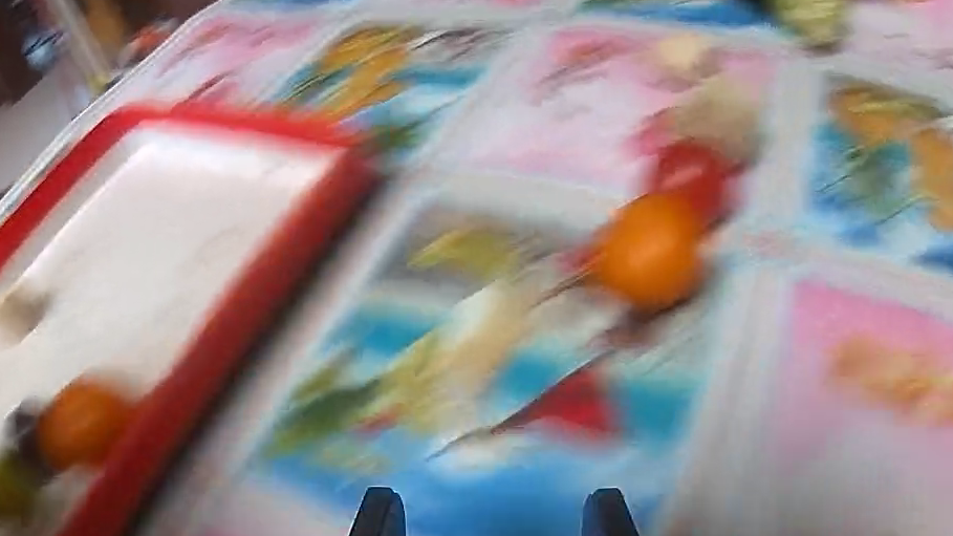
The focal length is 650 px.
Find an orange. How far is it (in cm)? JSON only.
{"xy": [650, 265], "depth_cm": 17.9}
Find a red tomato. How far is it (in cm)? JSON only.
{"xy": [691, 170], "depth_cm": 19.7}
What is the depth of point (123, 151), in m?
0.325
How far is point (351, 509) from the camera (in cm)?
17.9
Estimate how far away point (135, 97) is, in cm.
37.0
